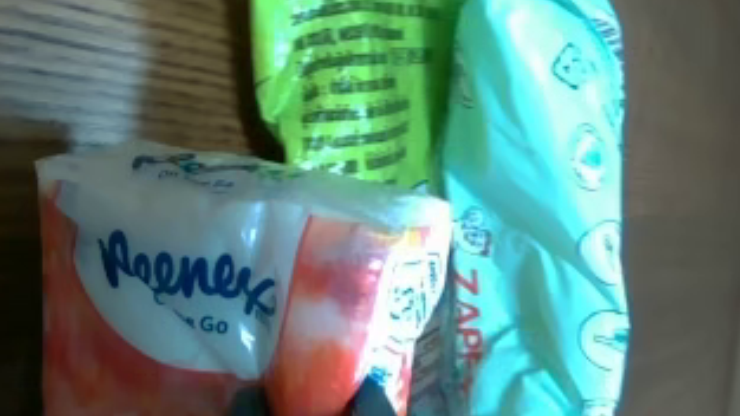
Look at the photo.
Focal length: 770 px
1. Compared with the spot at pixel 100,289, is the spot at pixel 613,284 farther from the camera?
Yes.
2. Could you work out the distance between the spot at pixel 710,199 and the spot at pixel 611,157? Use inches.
18.0
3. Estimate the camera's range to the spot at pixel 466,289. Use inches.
6.9
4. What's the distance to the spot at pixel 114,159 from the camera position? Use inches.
4.1
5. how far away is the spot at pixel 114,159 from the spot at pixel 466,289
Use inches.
3.7
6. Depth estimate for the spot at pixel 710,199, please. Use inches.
22.4
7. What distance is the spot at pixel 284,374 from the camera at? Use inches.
3.5
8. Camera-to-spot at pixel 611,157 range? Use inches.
6.2
